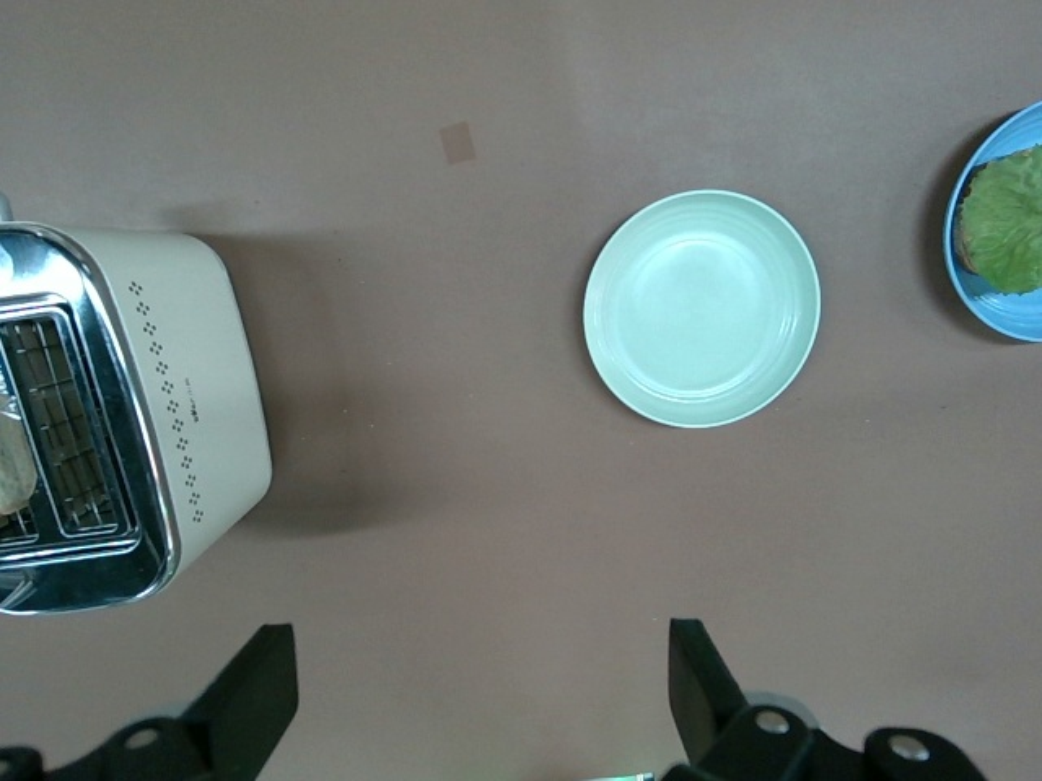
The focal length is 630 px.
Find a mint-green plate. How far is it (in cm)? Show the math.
Position in the image: (704, 292)
Endpoints: (702, 191), (702, 427)
Size in pixels = 427 - 191 = 236 px
Real size ~ 20.0 cm
Depth = focal length * real size / size in pixels = 630 * 20.0 / 236 = 53.4 cm
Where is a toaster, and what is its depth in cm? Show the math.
Position in the image: (135, 456)
Endpoints: (135, 233), (135, 599)
Size in pixels = 599 - 233 = 366 px
Real size ~ 24.9 cm
Depth = focal length * real size / size in pixels = 630 * 24.9 / 366 = 42.9 cm
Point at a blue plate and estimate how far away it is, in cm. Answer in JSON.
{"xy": [1015, 316], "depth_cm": 53.8}
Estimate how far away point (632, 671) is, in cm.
63.0
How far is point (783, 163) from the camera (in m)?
0.525
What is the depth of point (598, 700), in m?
0.638
